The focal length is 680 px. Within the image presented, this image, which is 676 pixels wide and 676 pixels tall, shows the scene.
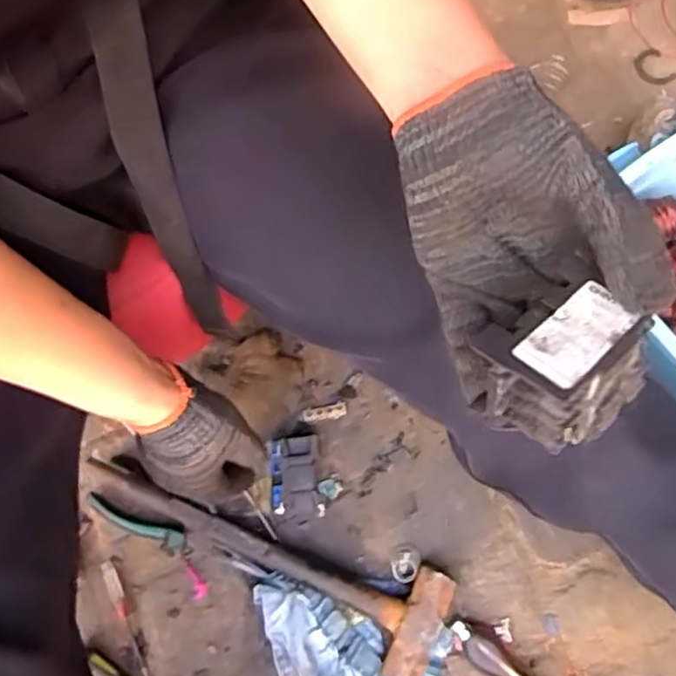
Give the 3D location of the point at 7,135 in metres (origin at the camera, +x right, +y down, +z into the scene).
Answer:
(-0.187, -0.116, 0.386)

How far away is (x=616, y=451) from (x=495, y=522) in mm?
262

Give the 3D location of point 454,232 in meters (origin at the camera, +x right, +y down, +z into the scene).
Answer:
(0.053, -0.048, 0.299)

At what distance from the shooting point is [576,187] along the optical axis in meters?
0.261

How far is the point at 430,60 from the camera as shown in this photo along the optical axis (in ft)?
0.961

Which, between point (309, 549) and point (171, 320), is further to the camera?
point (309, 549)

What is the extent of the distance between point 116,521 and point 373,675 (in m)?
0.274

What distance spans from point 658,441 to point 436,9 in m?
0.312

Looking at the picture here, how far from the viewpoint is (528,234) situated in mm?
298

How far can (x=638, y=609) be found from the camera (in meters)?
0.637

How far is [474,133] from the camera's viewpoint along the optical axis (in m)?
0.279

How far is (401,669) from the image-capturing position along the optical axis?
60.3 centimetres

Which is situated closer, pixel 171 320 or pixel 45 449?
pixel 45 449

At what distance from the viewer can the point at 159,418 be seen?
1.462 feet

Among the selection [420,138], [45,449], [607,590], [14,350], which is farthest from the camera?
[607,590]

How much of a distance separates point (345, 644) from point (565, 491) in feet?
0.946

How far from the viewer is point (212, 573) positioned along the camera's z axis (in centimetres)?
65.9

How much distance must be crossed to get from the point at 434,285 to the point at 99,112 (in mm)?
235

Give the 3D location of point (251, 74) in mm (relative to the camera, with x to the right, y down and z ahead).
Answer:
(-57, -176, 441)

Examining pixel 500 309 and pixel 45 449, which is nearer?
pixel 500 309

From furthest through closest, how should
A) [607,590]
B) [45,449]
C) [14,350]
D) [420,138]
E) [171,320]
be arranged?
1. [607,590]
2. [171,320]
3. [45,449]
4. [14,350]
5. [420,138]

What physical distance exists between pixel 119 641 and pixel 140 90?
49.1 cm

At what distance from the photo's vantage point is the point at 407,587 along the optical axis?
2.128ft
